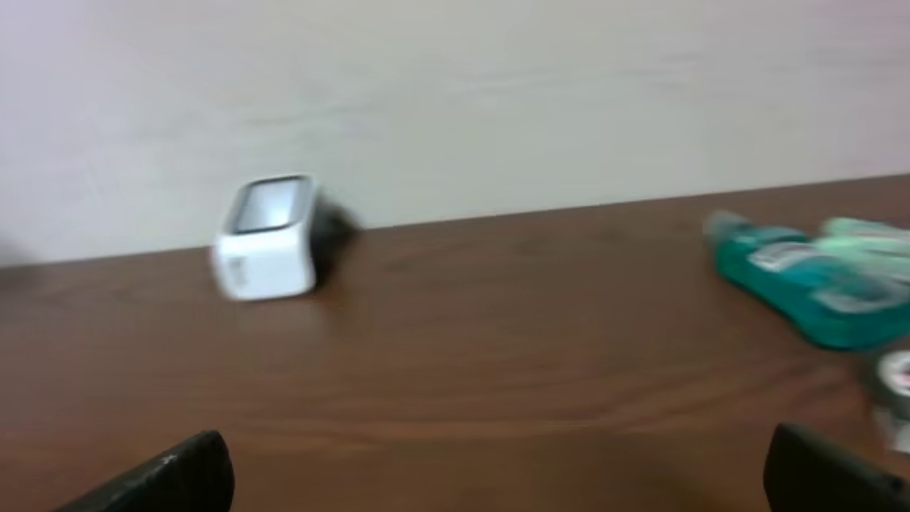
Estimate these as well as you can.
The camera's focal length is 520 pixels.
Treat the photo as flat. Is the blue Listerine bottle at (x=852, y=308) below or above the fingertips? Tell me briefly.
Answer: The blue Listerine bottle at (x=852, y=308) appears above the fingertips in the photo.
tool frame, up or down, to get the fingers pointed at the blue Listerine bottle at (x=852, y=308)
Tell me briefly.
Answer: Move the gripper down.
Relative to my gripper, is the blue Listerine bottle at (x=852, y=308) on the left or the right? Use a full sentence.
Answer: To line up with the blue Listerine bottle at (x=852, y=308), the gripper must shift right.
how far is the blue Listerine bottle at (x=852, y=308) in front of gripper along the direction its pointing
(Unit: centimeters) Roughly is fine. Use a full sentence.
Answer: Counting only the direction the gripper points, the blue Listerine bottle at (x=852, y=308) is ahead of the jaw tips by 23cm.
